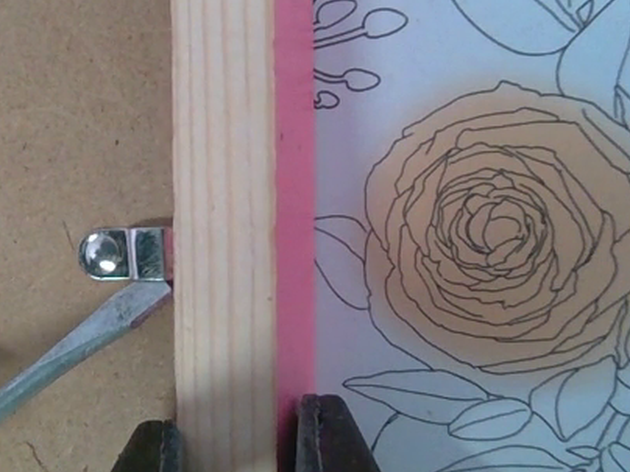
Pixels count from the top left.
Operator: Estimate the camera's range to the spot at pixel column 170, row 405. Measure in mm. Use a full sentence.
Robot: In this image, the depth of the spot at pixel column 170, row 405 is roughly 97 mm.
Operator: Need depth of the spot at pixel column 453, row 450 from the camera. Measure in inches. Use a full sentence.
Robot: The distance between the lens and the spot at pixel column 453, row 450 is 3.9 in.
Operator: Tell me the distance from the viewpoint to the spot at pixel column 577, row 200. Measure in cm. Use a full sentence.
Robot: The camera is separated from the spot at pixel column 577, row 200 by 9.3 cm.
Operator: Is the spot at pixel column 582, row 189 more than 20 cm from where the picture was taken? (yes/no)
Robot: No.
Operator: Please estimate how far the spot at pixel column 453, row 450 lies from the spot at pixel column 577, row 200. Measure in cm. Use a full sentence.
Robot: The direct distance between the spot at pixel column 453, row 450 and the spot at pixel column 577, row 200 works out to 3.8 cm.
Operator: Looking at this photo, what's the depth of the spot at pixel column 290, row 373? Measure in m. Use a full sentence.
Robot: The estimated depth of the spot at pixel column 290, row 373 from the camera is 0.090 m.
